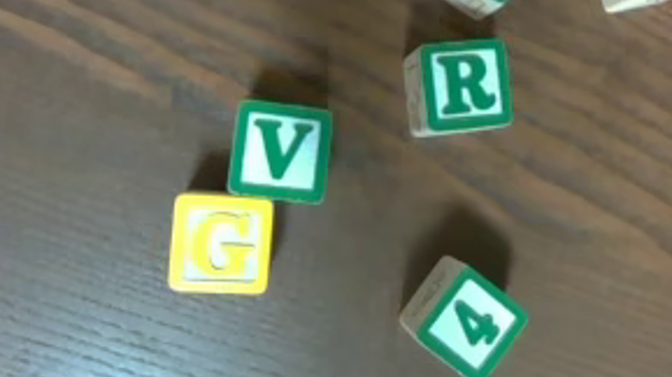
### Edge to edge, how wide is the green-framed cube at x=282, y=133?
Approx. 3.1 centimetres.

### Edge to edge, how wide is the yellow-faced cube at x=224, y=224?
Approx. 3.0 centimetres.

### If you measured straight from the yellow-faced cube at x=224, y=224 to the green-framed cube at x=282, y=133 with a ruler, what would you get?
Approx. 3.4 centimetres.

